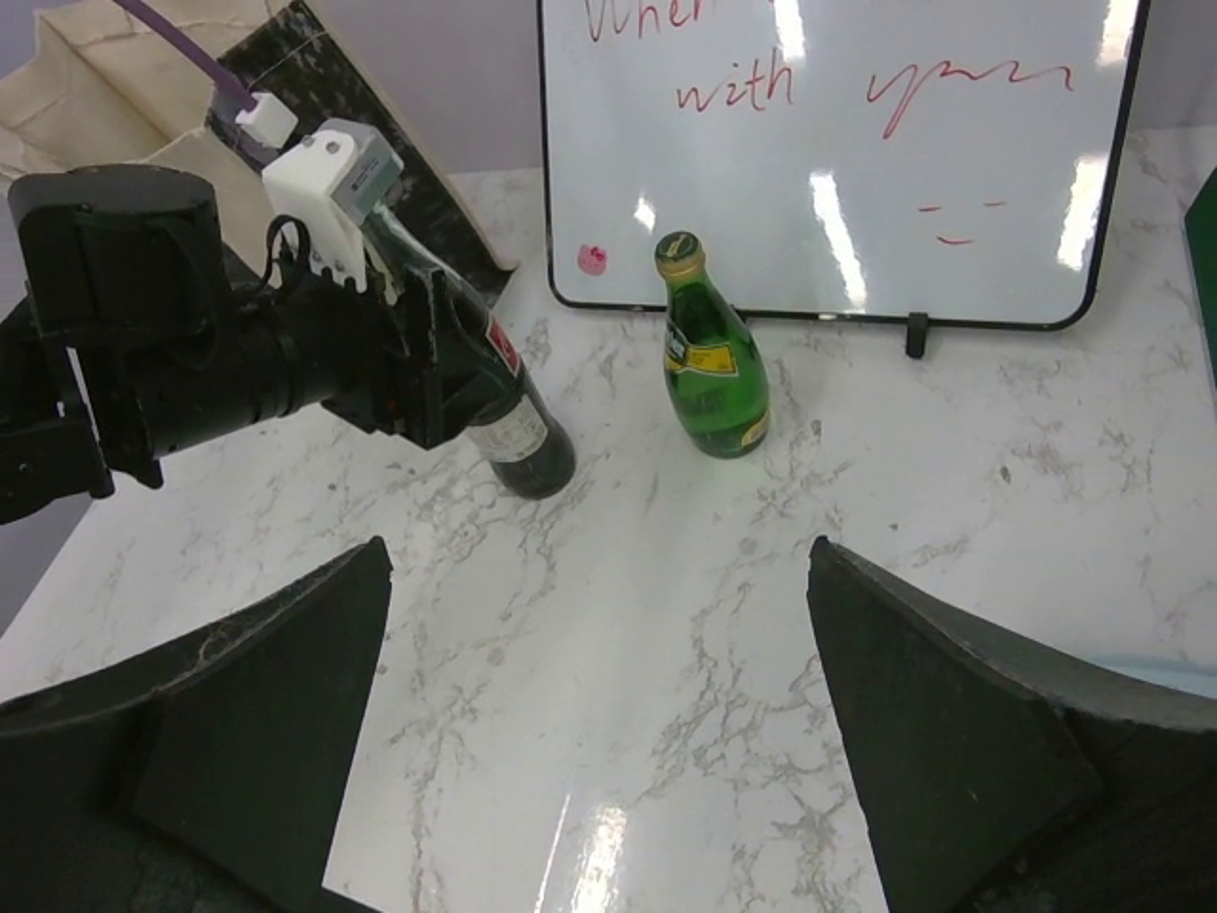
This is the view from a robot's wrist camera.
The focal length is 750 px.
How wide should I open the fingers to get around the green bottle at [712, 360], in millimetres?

~57 millimetres.

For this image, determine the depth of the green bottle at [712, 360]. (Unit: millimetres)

~468 millimetres.

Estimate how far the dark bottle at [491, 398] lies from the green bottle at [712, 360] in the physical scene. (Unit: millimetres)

~140 millimetres.

